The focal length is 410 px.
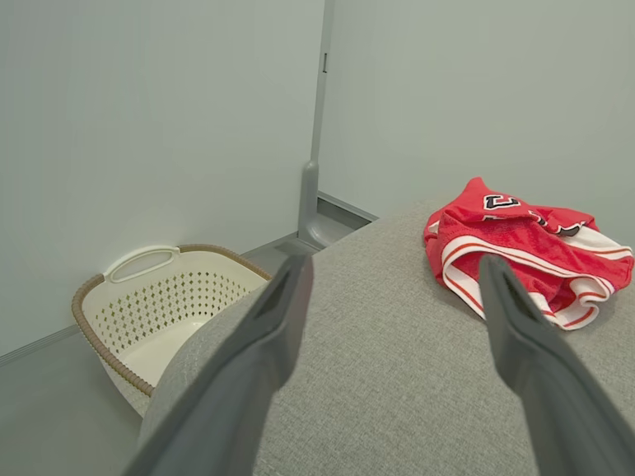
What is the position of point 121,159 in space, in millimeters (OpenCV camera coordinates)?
(-254, -103, 572)

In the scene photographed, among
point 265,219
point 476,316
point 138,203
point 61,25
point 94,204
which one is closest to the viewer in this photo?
point 476,316

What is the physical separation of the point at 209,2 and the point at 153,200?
28.6 cm

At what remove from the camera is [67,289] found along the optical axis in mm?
588

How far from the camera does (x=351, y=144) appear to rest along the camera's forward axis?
1061 mm

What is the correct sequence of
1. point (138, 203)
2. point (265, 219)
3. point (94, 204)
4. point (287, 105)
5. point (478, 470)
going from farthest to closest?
point (265, 219) > point (287, 105) > point (138, 203) > point (94, 204) > point (478, 470)

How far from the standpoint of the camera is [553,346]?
68 millimetres

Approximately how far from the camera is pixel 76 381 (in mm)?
600

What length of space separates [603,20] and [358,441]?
2.586 ft

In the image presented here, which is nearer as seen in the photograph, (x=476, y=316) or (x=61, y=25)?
(x=476, y=316)

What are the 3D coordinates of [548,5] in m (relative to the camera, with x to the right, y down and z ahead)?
(0.415, -0.424, 0.668)

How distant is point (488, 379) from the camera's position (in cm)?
25.1

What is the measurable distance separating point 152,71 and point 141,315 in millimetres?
366

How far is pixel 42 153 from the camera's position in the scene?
19.76 inches

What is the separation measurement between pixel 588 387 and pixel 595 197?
0.834m

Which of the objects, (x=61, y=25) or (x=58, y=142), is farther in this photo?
(x=58, y=142)

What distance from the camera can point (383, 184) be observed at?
1.037m

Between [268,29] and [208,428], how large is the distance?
2.277 feet

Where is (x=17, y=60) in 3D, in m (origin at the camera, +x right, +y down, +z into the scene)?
(-0.301, -0.180, 0.448)

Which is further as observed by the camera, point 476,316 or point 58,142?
point 58,142

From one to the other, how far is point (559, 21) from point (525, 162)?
26.6 centimetres

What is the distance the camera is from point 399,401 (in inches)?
9.49

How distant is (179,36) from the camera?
0.560 metres
